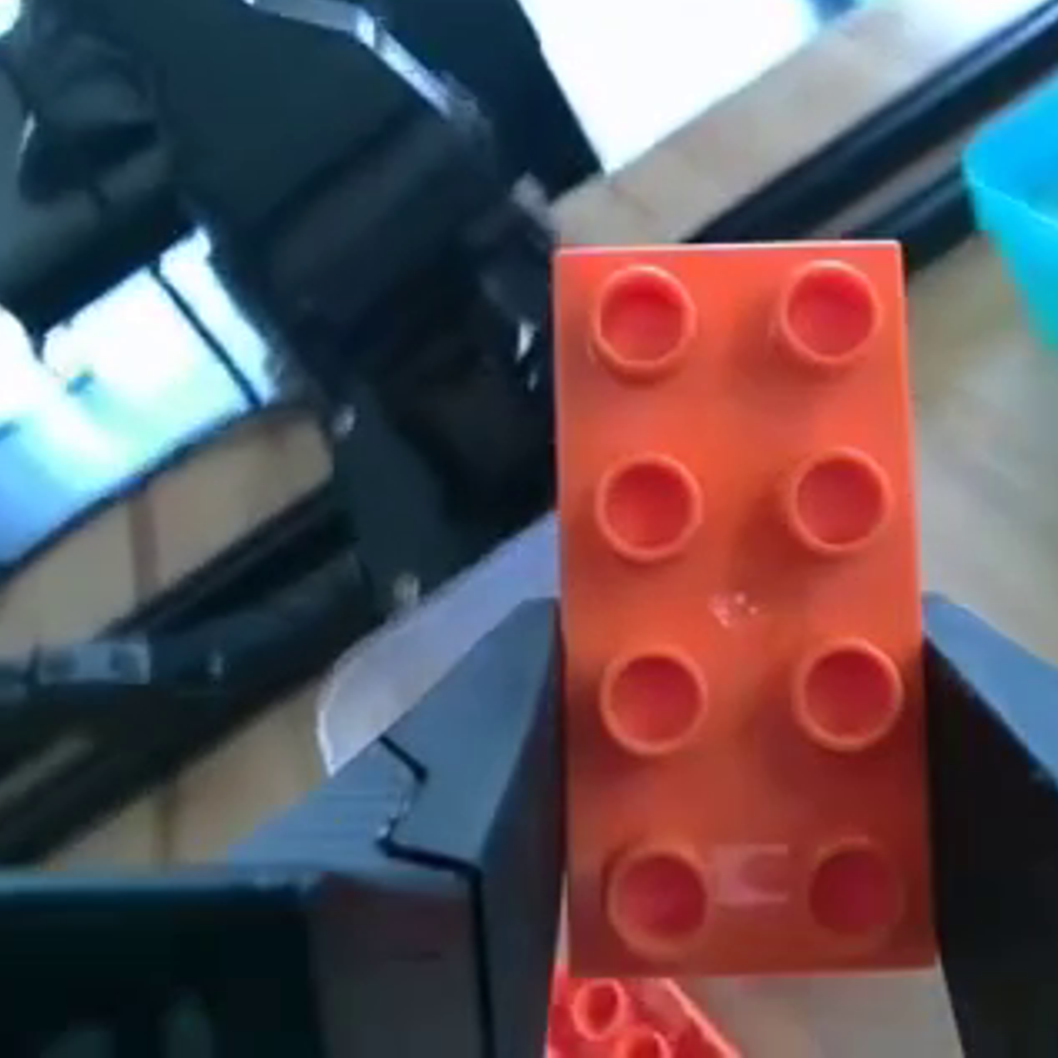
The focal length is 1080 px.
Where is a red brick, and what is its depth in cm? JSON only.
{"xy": [739, 635], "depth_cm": 9.0}
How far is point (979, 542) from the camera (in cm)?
31.0
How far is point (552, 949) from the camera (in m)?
0.09
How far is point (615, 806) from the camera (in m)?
0.09
